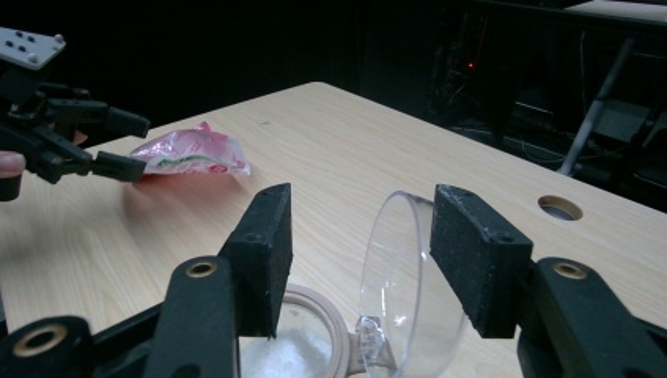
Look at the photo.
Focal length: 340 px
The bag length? 12.8 cm
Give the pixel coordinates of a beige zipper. I can't spot any beige zipper.
